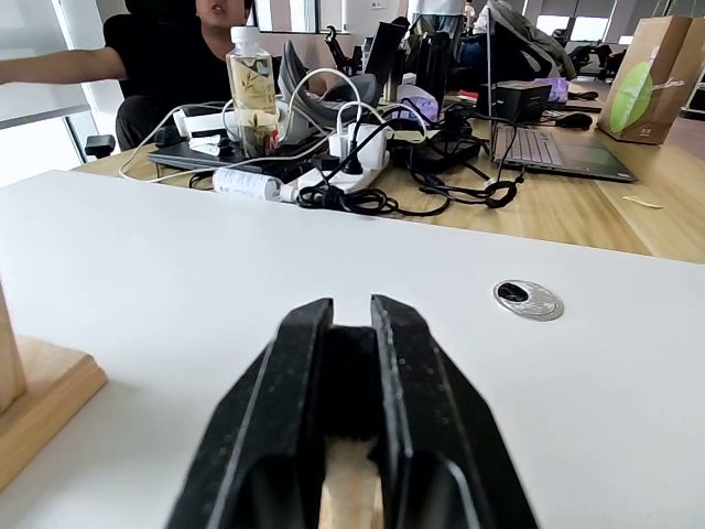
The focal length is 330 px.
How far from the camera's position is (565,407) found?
22.3 centimetres

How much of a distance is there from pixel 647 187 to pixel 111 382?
0.82 m

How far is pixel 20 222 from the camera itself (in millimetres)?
422

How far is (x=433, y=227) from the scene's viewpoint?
1.419 ft

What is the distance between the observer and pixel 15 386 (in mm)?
180

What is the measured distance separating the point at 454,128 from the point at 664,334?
63.6cm

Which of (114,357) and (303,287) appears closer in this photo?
(114,357)

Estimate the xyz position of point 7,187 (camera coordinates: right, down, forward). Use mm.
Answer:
(-533, -149, 508)

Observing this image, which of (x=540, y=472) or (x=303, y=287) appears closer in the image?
(x=540, y=472)

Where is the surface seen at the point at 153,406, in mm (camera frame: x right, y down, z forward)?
(-129, 79, 218)

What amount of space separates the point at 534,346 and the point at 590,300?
0.327ft

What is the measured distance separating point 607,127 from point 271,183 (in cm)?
101.9

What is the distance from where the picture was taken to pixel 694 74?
2.505 ft

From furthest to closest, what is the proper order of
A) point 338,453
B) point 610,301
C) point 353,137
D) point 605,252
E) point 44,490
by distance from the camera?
point 353,137
point 605,252
point 610,301
point 44,490
point 338,453

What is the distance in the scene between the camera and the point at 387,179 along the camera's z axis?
0.61m

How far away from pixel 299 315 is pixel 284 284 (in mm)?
247

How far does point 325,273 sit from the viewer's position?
34.3 centimetres

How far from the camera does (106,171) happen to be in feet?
1.96

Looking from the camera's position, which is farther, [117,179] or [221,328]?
[117,179]

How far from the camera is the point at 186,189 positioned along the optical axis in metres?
0.52

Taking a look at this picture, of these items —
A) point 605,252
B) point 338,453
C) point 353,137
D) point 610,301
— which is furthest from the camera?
point 353,137

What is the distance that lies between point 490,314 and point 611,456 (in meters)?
0.13

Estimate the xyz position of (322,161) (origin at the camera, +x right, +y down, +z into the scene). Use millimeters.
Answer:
(-50, -199, 542)
